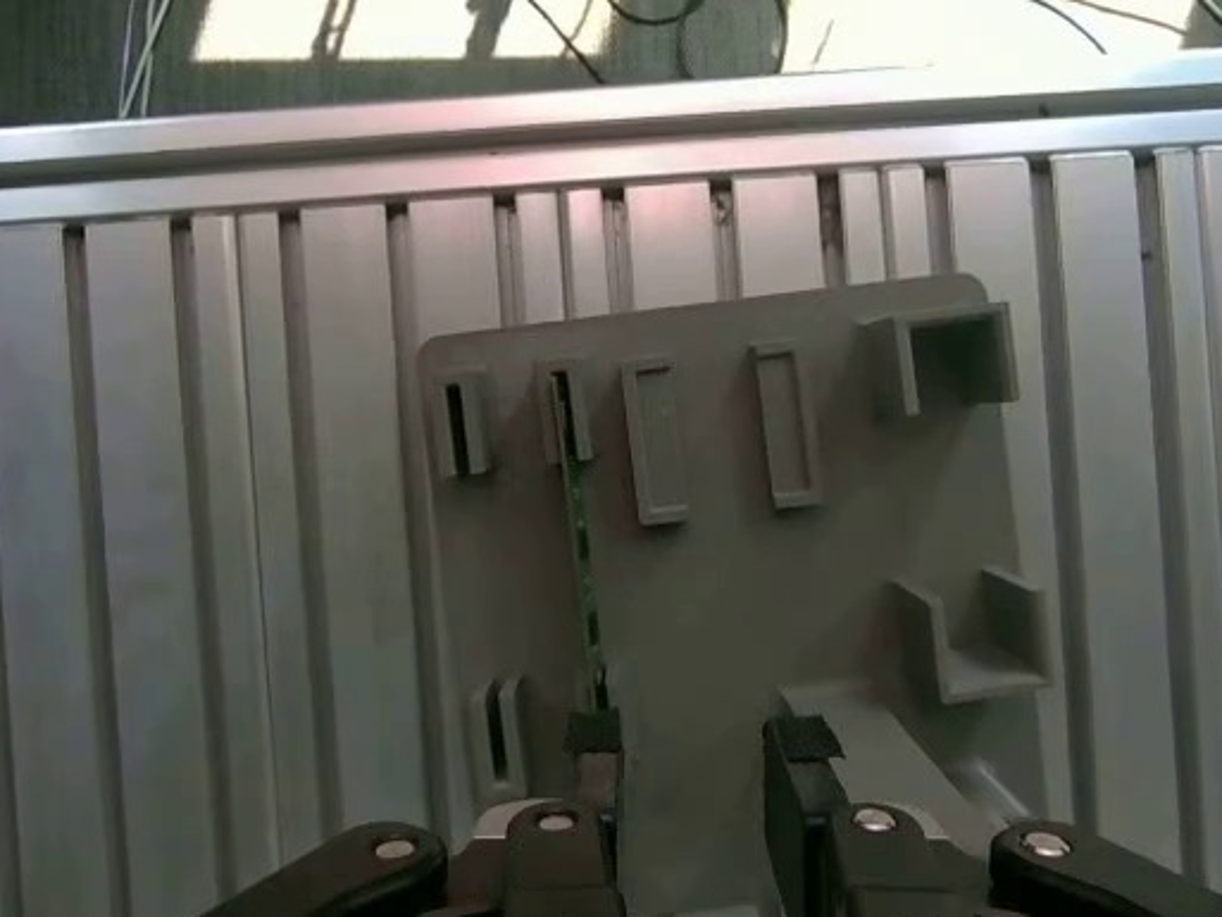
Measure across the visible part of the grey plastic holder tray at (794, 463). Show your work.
True size: about 20.5 cm
Edges: (447, 637), (1017, 568)
Size in the image = sqrt((1017 - 447)^2 + (637 - 568)^2) = 574 px
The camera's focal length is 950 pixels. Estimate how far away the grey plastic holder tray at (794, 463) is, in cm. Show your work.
Distance = focal length * true size / size in the image = 950 * 20.5 / 574 = 33.9 cm
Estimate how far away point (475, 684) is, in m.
0.34
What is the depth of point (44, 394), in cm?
34.2
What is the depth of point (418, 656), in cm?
34.2
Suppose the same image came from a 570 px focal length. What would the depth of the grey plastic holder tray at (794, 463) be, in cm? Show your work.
Distance = focal length * true size / size in the image = 570 * 20.5 / 574 = 20.4 cm
